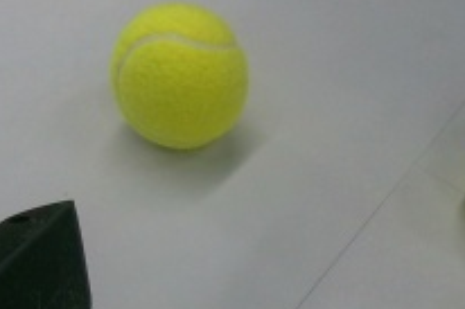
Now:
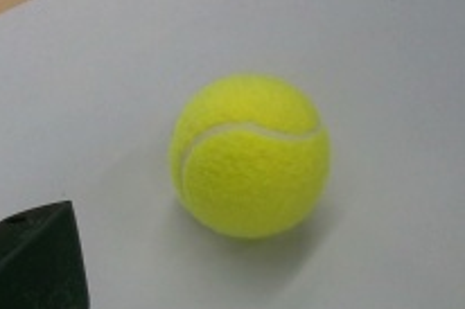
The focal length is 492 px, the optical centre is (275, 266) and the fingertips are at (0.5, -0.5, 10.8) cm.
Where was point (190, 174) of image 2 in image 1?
[125, 81]
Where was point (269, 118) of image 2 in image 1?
[189, 29]
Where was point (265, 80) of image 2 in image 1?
[187, 5]
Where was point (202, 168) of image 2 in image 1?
[133, 73]
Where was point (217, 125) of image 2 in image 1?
[145, 36]
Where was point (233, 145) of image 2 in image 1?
[158, 51]
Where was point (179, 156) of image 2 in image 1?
[116, 69]
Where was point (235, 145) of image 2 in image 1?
[160, 50]
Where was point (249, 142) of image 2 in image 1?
[171, 47]
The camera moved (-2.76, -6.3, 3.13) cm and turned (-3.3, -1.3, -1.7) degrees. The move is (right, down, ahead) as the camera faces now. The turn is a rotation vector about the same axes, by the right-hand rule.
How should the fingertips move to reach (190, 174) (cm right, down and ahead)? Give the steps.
Same point in image 1: (125, 81)
Lens distortion: small
With the camera's turn undone = (125, 81) rotated by (3.3, 1.3, 1.7) degrees = (140, 45)
Disparity in y = 45 - 174 = -129 px
Pixels from centre = 45 - 266 = -221 px
Depth = (focal length * move down - pixels from centre * move ahead) / disparity = (492 * (-6.3) - (-221) * 3.13) / (-129) = (-3099.6 - (-691.73)) / (-129) = -2407.87 / (-129) = 18.7 cm
Right of the camera = (x - centre x) * depth / focal length = (190 - 275) * 18.7 / 492 = -3.2 cm
Down from the camera = (y - centre y) * depth / focal length = (174 - 266) * 18.7 / 492 = -3.5 cm
Offset = (right, down, depth) - fingertips = (-3.2, -3.5, 18.7) - (0.5, -0.5, 10.8) = (-3.7, -3.0, 7.9) cm
Between the fingers? no
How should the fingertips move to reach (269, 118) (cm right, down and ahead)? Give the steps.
Same point in image 1: (189, 29)
Lens distortion: small
With the camera's turn undone = (189, 29) rotated by (3.3, 1.3, 1.7) degrees = (206, -8)
Disparity in y = -8 - 118 = -126 px
Pixels from centre = -8 - 266 = -274 px
Depth = (focal length * move down - pixels from centre * move ahead) / disparity = (492 * (-6.3) - (-274) * 3.13) / (-126) = (-3099.6 - (-857.62)) / (-126) = -2241.98 / (-126) = 17.8 cm
Right of the camera = (x - centre x) * depth / focal length = (269 - 275) * 17.8 / 492 = -0.2 cm
Down from the camera = (y - centre y) * depth / focal length = (118 - 266) * 17.8 / 492 = -5.4 cm
Offset = (right, down, depth) - fingertips = (-0.2, -5.4, 17.8) - (0.5, -0.5, 10.8) = (-0.7, -4.9, 7.0) cm
Between the fingers? no
